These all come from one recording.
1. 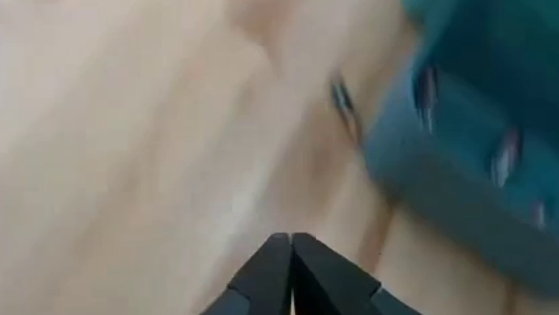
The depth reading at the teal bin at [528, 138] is 34.5 centimetres.
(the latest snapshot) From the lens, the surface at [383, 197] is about 28.7 centimetres away.
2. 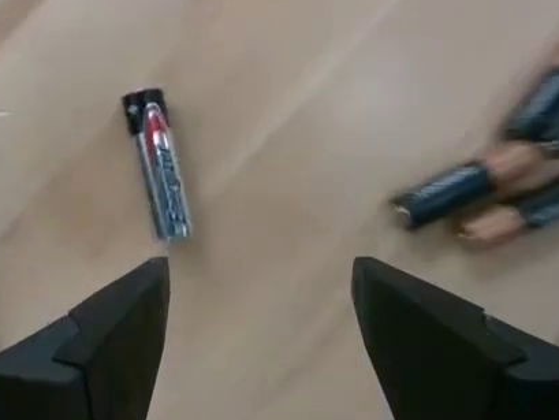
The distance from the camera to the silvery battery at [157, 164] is 14.0 centimetres.
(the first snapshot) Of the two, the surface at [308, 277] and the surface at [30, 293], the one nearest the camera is the surface at [308, 277].
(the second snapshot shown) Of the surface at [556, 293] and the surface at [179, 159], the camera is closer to the surface at [179, 159].
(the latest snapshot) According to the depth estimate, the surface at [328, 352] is 16.4 centimetres from the camera.
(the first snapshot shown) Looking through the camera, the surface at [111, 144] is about 24.4 centimetres away.
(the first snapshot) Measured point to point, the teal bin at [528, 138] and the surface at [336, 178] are 17.4 centimetres apart.
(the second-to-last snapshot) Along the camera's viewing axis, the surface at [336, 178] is 28.2 centimetres out.
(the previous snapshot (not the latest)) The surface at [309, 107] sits 29.9 centimetres from the camera.
